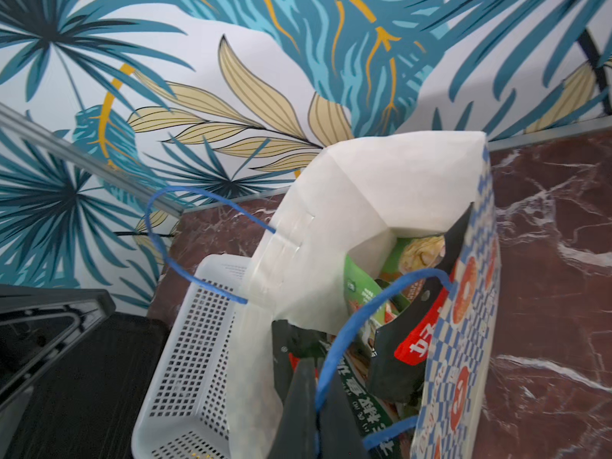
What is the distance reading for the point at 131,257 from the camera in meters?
0.825

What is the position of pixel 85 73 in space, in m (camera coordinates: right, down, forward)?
(-0.413, -0.274, 0.501)

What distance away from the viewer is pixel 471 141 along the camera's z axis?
212mm

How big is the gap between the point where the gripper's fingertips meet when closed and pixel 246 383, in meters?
0.156

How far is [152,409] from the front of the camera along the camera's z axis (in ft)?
1.653

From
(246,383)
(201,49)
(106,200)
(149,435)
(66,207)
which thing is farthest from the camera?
(106,200)

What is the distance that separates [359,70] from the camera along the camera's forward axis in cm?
41.2

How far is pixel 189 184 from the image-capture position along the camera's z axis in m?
0.794

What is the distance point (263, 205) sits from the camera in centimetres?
71.4

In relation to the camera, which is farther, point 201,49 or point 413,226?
point 201,49

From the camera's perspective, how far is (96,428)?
54.8 centimetres

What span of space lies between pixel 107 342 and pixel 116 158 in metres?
0.444

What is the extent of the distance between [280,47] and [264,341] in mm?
395

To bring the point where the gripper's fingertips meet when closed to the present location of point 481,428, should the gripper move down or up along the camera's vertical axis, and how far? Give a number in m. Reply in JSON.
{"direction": "down", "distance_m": 0.195}

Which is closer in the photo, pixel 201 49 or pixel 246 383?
pixel 246 383

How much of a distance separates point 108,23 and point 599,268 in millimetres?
789

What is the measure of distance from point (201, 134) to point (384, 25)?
42.9 centimetres

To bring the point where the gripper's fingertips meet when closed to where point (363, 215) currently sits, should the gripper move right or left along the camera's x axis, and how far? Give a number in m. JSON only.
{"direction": "right", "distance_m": 0.072}

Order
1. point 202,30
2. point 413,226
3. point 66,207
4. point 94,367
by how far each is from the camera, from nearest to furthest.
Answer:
1. point 413,226
2. point 202,30
3. point 94,367
4. point 66,207

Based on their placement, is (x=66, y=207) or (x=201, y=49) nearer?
(x=201, y=49)

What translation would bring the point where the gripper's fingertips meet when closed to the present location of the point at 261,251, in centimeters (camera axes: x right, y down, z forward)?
(-4.9, -2.9, 16.6)

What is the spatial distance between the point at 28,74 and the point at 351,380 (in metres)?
0.767

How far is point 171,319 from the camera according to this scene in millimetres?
717

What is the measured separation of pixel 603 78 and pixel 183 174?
0.880 metres

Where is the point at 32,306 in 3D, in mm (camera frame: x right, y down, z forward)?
(-151, 40, 150)

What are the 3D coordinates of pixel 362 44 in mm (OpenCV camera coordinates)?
(86, -257, 378)

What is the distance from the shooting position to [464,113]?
444mm
